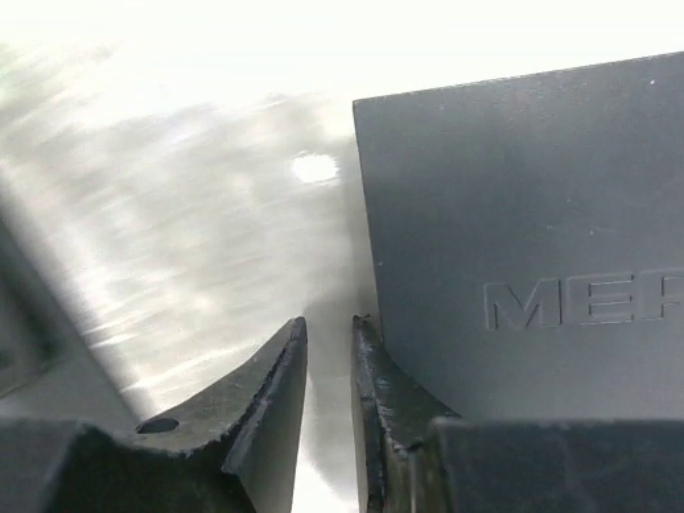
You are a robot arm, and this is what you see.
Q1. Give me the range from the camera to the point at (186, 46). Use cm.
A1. Looks like 13.8 cm.

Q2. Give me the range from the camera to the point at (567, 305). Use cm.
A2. Looks like 11.6 cm.

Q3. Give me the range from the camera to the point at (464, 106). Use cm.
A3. Looks like 11.2 cm.

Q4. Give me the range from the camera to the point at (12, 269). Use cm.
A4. Looks like 16.3 cm.

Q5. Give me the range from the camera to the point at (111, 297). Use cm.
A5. Looks like 16.2 cm.

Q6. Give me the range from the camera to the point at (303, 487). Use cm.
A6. Looks like 16.7 cm.

